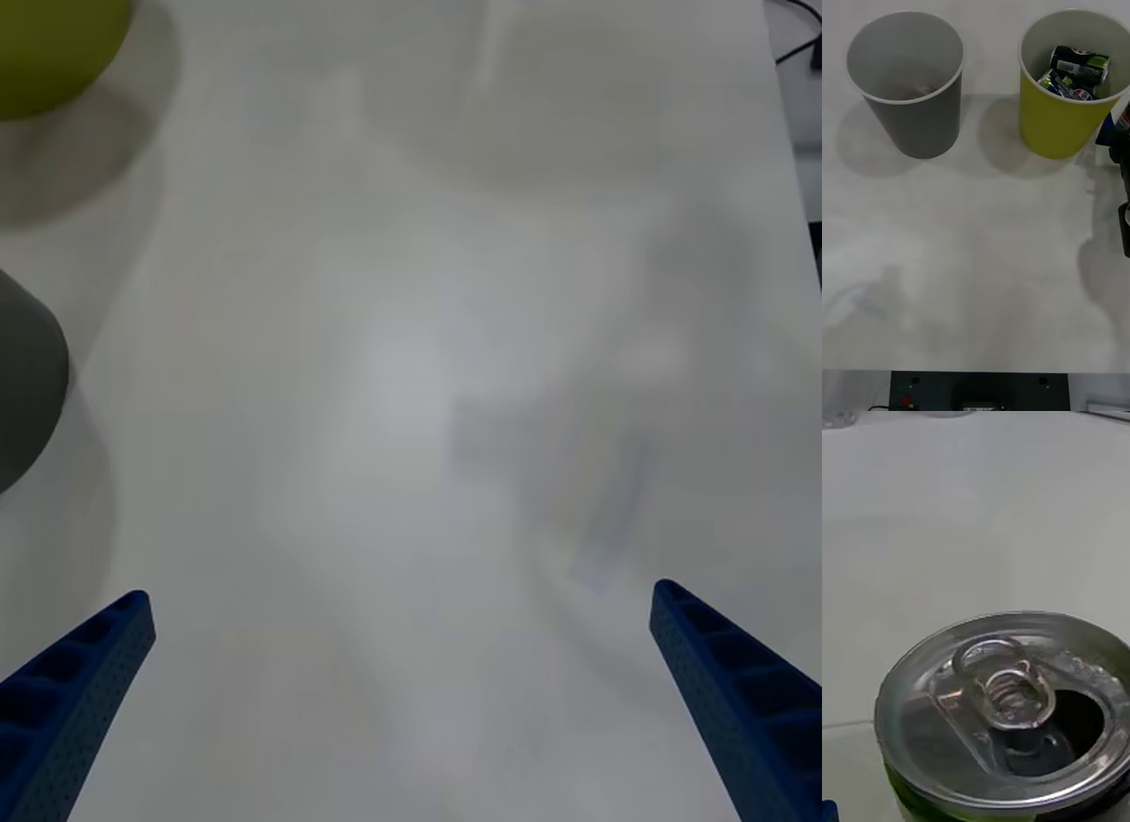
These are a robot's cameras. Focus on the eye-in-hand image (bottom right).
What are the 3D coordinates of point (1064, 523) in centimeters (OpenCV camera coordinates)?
(6.4, -6.7, 39.6)

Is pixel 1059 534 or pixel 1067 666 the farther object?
pixel 1059 534

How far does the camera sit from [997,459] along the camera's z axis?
0.517 meters

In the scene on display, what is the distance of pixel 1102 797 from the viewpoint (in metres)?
0.087

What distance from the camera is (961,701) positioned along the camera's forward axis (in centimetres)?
10.5

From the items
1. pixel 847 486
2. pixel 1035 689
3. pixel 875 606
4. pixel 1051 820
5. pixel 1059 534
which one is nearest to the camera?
pixel 1051 820

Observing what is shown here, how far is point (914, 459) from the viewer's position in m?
0.536

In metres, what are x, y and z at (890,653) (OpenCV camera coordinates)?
(-0.044, 0.020, 0.292)

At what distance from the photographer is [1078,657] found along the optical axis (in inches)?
4.39

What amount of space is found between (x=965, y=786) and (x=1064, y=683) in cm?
3.0

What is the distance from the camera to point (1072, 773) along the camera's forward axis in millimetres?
88

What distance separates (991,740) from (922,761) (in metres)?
0.013

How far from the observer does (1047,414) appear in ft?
2.020

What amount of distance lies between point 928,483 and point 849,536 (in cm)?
10.1

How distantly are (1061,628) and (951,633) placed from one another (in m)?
0.024

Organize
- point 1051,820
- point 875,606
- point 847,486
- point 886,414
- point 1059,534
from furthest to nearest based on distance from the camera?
point 886,414 → point 847,486 → point 1059,534 → point 875,606 → point 1051,820

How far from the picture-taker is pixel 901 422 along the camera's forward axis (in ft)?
2.085

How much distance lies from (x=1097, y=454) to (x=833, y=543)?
25.1 centimetres

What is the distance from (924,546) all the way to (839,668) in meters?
0.132

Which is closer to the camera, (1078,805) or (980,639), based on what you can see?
(1078,805)

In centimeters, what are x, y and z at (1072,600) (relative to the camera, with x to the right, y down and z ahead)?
(5.6, -0.9, 31.3)

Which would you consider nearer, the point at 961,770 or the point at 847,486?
the point at 961,770

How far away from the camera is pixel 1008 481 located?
470 millimetres
